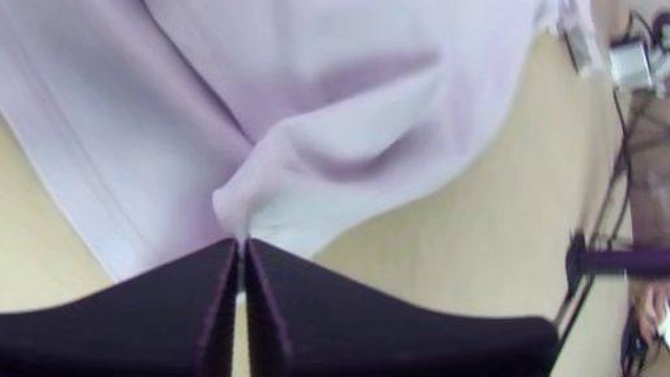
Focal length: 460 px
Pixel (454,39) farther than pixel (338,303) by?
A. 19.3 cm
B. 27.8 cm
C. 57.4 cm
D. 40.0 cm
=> A.
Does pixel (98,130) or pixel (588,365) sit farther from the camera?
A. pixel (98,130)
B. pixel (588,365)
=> B.
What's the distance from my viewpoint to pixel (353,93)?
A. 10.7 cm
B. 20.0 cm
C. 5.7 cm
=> B.
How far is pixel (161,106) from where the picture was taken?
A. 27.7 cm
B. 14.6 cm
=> B.
